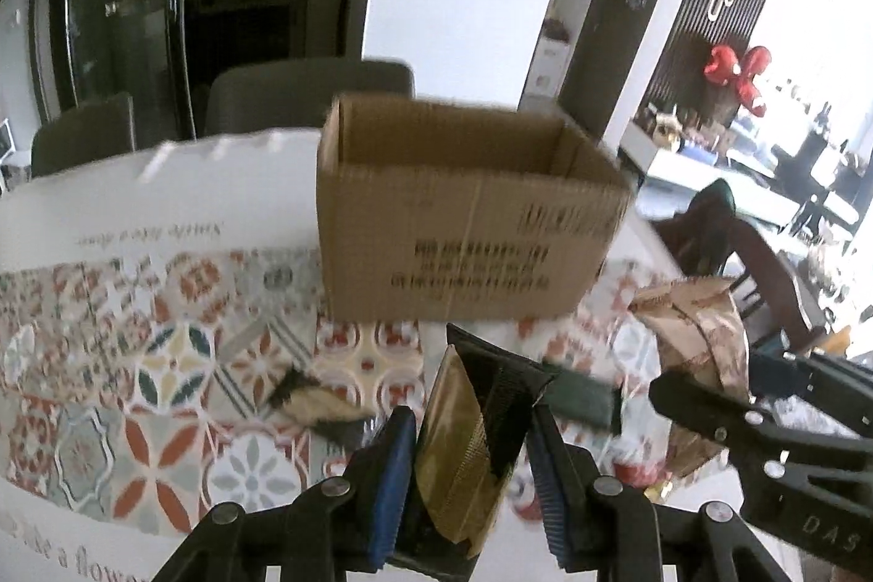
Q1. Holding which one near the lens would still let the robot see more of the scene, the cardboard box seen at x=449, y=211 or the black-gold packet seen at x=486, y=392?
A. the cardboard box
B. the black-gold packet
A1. B

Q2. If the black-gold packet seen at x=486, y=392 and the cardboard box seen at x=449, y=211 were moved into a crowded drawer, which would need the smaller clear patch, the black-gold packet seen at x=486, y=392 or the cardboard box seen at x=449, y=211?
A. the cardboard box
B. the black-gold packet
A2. B

